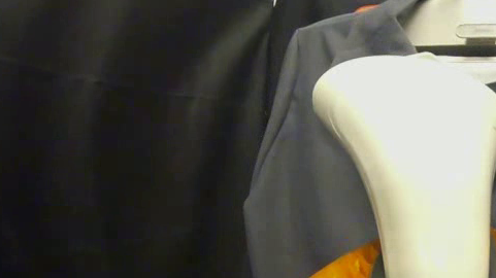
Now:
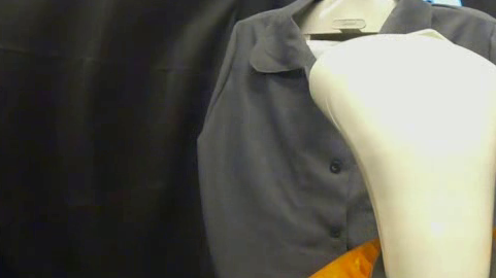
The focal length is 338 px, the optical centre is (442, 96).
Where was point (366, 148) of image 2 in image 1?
moved
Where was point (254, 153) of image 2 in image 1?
[343, 230]
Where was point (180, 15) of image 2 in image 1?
[207, 32]
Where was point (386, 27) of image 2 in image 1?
out of view
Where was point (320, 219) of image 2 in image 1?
out of view
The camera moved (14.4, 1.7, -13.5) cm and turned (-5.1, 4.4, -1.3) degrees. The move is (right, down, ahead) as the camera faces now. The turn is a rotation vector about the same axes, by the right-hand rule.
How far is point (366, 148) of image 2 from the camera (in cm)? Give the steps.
Match in image 1: it moved, so can't triangulate
Estimated depth ~ 12.4 cm
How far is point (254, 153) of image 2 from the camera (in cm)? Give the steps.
Match in image 1: (343, 230)
Lens distortion: too large to triangulate
Estimated depth ~ 39.5 cm
